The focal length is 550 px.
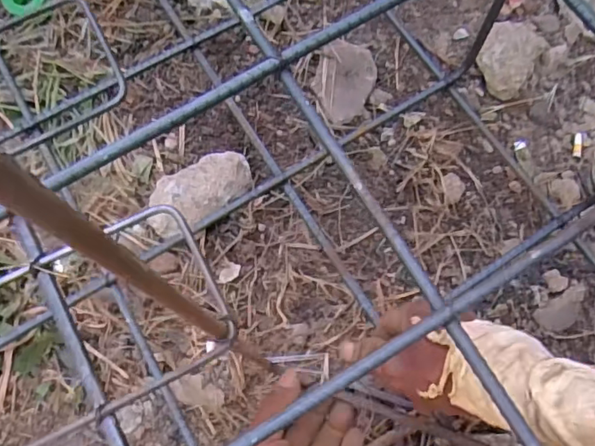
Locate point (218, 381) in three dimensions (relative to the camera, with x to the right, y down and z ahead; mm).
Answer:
(-72, 146, 514)

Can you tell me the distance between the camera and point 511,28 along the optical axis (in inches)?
22.78

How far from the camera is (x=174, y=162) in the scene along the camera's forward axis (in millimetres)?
570

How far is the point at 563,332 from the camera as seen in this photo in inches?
21.07

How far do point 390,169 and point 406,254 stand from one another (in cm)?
27.5

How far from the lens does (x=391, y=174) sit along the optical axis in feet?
1.873

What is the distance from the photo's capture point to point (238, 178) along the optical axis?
54.3cm

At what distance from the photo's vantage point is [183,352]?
0.516 m

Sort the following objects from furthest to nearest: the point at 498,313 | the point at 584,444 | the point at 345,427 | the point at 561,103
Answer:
the point at 561,103
the point at 498,313
the point at 345,427
the point at 584,444

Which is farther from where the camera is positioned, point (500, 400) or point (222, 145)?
point (222, 145)

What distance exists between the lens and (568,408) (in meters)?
0.279

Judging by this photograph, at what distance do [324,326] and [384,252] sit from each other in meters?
0.095

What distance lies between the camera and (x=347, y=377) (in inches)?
11.07

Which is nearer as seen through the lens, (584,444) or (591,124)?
(584,444)

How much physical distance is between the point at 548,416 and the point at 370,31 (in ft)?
1.493

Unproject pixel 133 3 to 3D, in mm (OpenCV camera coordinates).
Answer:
(-180, -242, 616)

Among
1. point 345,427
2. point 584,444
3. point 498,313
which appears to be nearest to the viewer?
point 584,444

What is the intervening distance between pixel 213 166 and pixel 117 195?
0.327ft

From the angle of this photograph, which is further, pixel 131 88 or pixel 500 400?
pixel 131 88

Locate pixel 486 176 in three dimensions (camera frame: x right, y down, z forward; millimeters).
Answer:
(194, -48, 562)

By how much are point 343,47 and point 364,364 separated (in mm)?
404

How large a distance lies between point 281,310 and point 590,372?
0.299 metres

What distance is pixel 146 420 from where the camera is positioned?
50.0 cm
